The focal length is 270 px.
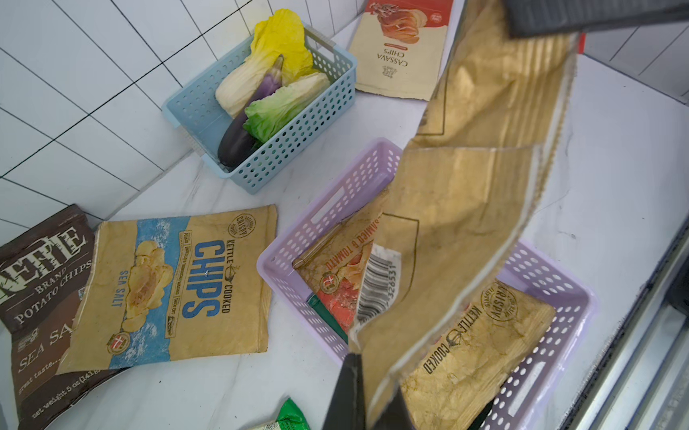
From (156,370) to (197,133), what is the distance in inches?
14.84

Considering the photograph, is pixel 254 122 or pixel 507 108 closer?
pixel 507 108

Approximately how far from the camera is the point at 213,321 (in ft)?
1.289

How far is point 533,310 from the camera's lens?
33.4 centimetres

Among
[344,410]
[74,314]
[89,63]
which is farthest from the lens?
[74,314]

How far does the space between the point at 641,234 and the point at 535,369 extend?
274 mm

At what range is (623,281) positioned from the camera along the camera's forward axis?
1.223ft

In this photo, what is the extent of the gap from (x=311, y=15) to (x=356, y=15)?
14.0 centimetres

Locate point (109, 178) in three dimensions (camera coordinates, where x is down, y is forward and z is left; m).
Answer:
(-0.060, 0.487, 0.415)

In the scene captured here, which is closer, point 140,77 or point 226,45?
point 140,77

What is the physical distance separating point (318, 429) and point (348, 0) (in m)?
0.753

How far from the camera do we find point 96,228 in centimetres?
49.8

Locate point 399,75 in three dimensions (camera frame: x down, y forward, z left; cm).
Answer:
(-26.3, 53.3, -11.0)

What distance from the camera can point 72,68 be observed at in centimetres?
36.9

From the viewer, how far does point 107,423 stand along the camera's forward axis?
0.382 meters

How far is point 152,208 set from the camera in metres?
0.488

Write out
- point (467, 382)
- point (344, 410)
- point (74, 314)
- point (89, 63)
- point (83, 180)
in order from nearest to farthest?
1. point (344, 410)
2. point (467, 382)
3. point (89, 63)
4. point (74, 314)
5. point (83, 180)

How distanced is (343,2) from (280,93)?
31.5cm

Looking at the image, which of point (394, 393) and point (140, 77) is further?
point (140, 77)

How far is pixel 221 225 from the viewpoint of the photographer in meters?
0.446

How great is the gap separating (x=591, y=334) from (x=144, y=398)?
2.027 feet

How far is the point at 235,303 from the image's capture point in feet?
1.307

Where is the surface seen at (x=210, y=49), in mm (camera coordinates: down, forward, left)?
(-271, 470, 233)
